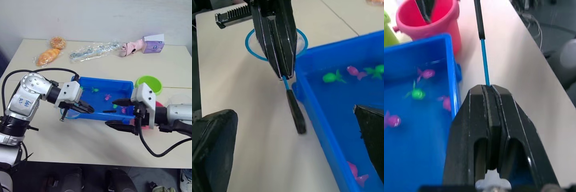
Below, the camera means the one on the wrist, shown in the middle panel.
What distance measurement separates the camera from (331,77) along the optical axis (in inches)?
12.23

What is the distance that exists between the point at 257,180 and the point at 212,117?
0.19 meters

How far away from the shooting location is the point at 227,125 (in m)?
0.08

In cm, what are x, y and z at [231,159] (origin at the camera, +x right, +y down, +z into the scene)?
(-2.7, 3.1, 8.1)

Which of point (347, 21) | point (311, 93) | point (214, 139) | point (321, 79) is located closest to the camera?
point (214, 139)

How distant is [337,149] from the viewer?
18.2 centimetres

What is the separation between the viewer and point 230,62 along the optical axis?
38.9 cm

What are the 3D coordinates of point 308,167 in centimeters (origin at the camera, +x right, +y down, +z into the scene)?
(2.8, 10.0, 23.7)

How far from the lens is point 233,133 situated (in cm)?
8.7

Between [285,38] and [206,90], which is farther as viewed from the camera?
[206,90]

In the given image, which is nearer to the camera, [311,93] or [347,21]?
[311,93]

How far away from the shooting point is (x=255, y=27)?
15.0 cm

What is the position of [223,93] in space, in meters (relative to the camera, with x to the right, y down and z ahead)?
(-0.128, -0.004, 0.338)

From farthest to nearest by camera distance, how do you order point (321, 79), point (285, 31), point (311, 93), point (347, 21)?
1. point (347, 21)
2. point (321, 79)
3. point (311, 93)
4. point (285, 31)

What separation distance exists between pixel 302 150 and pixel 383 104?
0.497 ft

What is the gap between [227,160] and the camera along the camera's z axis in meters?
0.07

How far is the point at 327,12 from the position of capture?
490 millimetres

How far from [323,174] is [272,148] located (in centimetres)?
8.1

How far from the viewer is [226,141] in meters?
0.07

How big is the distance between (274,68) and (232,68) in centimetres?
25.7

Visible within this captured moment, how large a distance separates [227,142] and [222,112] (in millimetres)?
17

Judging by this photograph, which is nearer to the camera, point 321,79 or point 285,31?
point 285,31

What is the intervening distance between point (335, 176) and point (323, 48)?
0.20m
